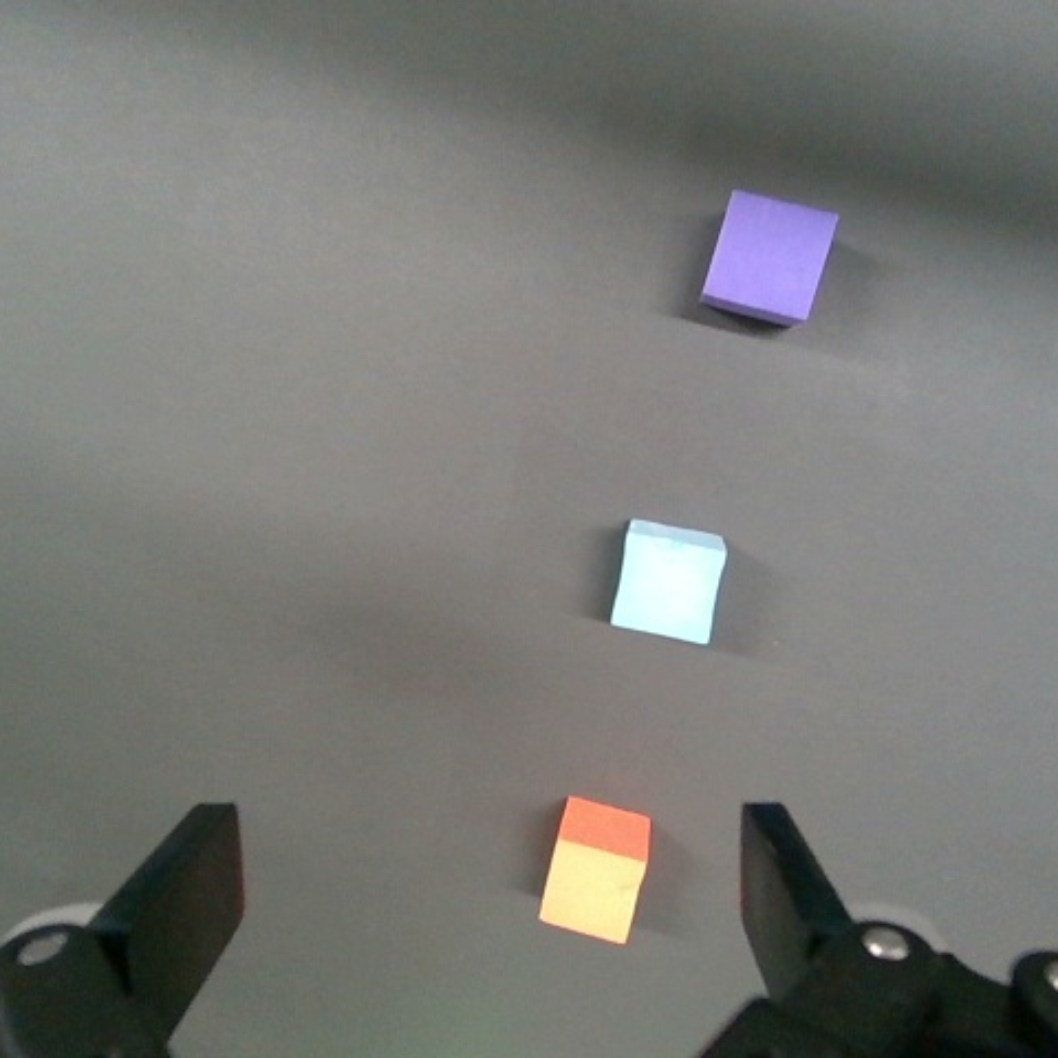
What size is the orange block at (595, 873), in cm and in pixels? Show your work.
Real span ≈ 8.4 cm
Edge pixels: (581, 931), (613, 807)
Apparent span = √((613 − 581)² + (931 − 807)²) = 128 px
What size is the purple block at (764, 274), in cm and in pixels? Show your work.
Real span ≈ 6.5 cm
Edge pixels: (753, 315), (785, 203)
Apparent span = √((785 − 753)² + (315 − 203)²) = 116 px
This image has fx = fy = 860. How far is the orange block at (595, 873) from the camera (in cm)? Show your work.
Distance from the camera = focal length × real span / apparent span = 860 × 8.4 / 128 = 56.4 cm
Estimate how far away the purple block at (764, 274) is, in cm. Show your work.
Distance from the camera = focal length × real span / apparent span = 860 × 6.5 / 116 = 48.2 cm
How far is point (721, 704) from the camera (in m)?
0.59
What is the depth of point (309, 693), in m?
0.64
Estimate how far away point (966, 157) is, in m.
0.52
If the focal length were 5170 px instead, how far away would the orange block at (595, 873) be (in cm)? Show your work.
Distance from the camera = focal length × real span / apparent span = 5170 × 8.4 / 128 = 339.3 cm
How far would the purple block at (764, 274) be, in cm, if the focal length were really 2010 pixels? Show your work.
Distance from the camera = focal length × real span / apparent span = 2010 × 6.5 / 116 = 112.6 cm
